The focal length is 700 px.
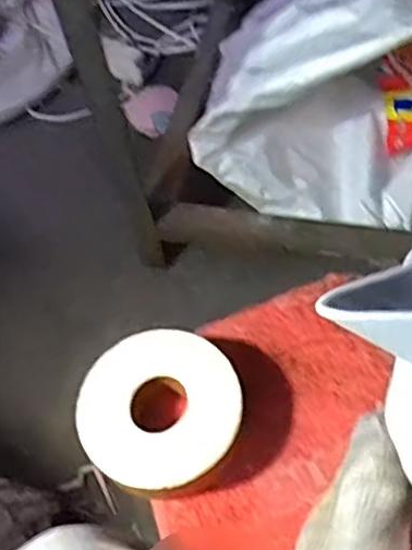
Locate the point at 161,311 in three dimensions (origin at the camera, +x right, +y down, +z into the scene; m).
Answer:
(-0.059, 0.049, 0.956)

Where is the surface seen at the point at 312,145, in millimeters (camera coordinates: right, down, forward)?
(151, -184, 992)

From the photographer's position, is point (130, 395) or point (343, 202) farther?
point (343, 202)

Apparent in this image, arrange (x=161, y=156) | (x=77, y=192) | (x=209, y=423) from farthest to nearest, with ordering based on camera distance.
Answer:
1. (x=77, y=192)
2. (x=161, y=156)
3. (x=209, y=423)

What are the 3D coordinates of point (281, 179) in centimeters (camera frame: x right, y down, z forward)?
(10.2, -12.8, 93.5)

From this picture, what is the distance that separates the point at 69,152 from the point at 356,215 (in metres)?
0.538

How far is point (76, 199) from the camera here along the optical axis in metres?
1.244

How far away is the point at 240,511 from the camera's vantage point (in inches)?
16.81

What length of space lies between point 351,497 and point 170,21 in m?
1.187

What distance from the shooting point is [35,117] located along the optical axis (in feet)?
3.971

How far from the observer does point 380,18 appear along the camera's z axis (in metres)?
0.759

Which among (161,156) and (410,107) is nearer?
(410,107)

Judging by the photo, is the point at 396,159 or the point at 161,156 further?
the point at 161,156

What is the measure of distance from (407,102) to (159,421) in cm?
69.0

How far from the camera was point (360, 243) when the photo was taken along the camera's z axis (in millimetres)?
878

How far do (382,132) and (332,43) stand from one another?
0.827 ft

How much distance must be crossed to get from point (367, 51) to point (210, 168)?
0.812 feet

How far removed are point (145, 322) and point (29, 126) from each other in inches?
18.56

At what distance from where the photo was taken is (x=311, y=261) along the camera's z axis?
2.987 ft

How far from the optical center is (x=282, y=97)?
79.5 cm

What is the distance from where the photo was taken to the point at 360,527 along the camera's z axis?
202mm

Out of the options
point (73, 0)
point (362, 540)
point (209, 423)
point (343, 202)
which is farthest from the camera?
point (343, 202)

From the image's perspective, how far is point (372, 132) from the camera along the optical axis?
1005 millimetres
